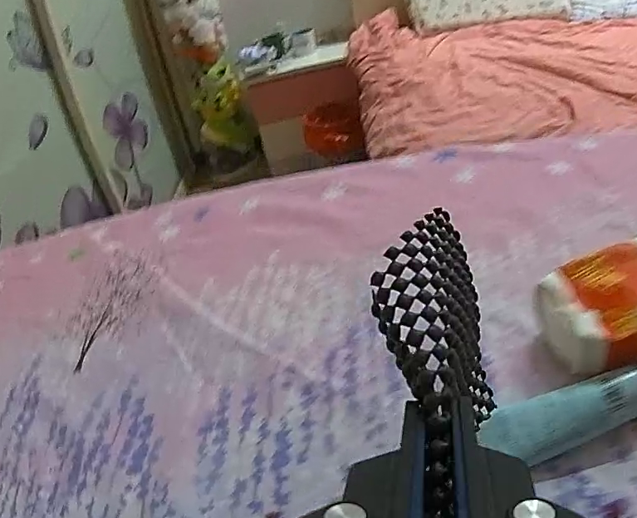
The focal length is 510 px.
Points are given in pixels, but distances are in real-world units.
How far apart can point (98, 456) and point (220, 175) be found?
2.099 meters

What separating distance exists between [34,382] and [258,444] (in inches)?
7.94

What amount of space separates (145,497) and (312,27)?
85.37 inches

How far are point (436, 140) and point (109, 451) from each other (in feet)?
3.180

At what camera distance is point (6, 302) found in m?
0.437

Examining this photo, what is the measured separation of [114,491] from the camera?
239 mm

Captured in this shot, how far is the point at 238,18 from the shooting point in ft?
6.753

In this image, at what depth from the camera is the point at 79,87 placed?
1434 millimetres

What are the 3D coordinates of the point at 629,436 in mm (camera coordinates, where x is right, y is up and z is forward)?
(137, -80, 188)

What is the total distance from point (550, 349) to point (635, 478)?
0.280ft

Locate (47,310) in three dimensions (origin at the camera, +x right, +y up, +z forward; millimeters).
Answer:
(-240, -39, 400)

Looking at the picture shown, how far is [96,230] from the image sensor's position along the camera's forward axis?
1.620 ft

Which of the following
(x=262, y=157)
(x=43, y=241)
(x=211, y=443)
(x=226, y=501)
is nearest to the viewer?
(x=226, y=501)

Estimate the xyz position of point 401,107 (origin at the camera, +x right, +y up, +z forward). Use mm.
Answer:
(200, 389, 1259)

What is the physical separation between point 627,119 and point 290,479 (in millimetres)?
1138

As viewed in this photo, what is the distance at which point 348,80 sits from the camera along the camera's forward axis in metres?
1.853

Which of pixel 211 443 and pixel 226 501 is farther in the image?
pixel 211 443

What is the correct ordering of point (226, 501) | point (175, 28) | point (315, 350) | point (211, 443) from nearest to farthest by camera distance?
point (226, 501), point (211, 443), point (315, 350), point (175, 28)

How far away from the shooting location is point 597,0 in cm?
168.9

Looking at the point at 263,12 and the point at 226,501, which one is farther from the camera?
the point at 263,12

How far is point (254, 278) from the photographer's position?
0.354 metres

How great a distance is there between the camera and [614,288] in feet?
0.699

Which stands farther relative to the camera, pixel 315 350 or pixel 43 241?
pixel 43 241
